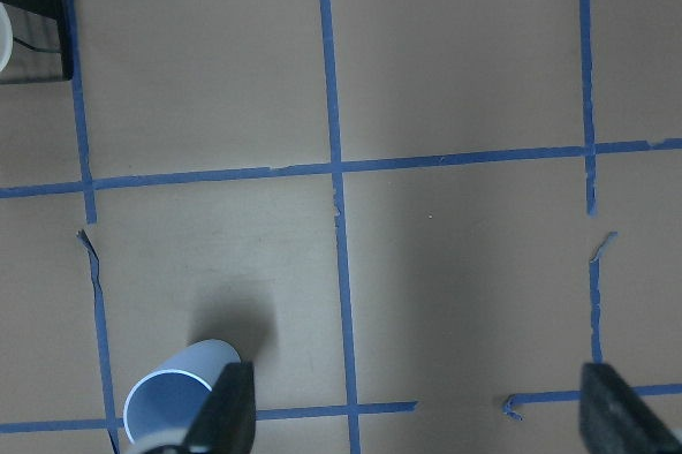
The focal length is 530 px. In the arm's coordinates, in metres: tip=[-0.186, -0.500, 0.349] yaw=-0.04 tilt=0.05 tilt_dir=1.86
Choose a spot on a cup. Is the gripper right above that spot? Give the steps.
Cup: pixel (165, 401)
Going straight down, the gripper lands at: (390, 221)
Offset right in the picture ≈ -0.202 m
Offset up in the picture ≈ -0.153 m
Picture right, in the arm's axes = (cos(yaw), sin(yaw)) = (cos(-0.04), sin(-0.04)) = (0.999, -0.040)
Picture up, in the arm's axes = (-sin(yaw), cos(yaw)) = (0.040, 0.999)
Move = offset right × picture right + offset up × picture up = -0.202 × (0.999, -0.040) + (-0.153) × (0.040, 0.999) = (-0.208, -0.145) m
Target = tip + move = (-0.186, -0.500) + (-0.208, -0.145) = (-0.394, -0.645) m
Length of the move = √((-0.208)² + (-0.145)²) = 0.254 m
Lined up (within 0.02 m)? 0.254 ≥ 0.02, so no
